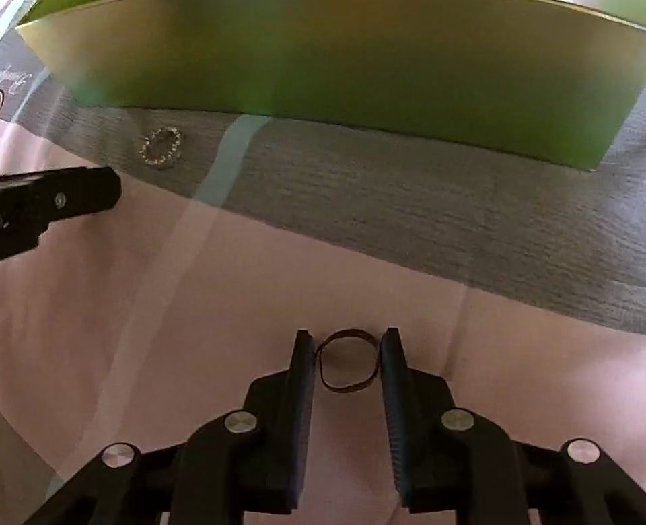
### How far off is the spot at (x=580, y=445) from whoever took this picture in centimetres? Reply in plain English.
It's 6.5 centimetres away.

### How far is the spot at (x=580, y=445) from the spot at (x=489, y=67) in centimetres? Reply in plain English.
About 10.3 centimetres apart.

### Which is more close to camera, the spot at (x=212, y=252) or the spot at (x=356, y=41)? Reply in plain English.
The spot at (x=356, y=41) is the nearer one.

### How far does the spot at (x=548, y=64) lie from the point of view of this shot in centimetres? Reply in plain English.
That's 9.6 centimetres.

